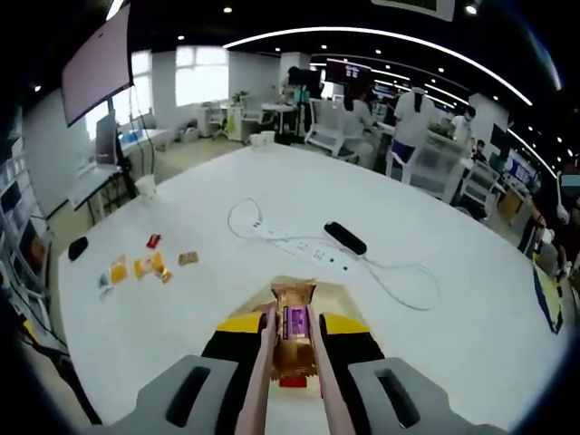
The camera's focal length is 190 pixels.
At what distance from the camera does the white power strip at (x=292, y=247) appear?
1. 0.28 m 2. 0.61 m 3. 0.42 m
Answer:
3
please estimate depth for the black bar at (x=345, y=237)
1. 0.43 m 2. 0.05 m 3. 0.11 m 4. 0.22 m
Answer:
1
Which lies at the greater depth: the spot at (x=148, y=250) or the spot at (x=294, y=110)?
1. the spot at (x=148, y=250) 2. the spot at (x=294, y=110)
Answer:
2
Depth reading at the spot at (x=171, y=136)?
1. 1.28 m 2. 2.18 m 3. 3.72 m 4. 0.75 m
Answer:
3
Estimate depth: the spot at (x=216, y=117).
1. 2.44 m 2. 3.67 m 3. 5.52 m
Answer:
2
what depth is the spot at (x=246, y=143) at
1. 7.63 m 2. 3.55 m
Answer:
2
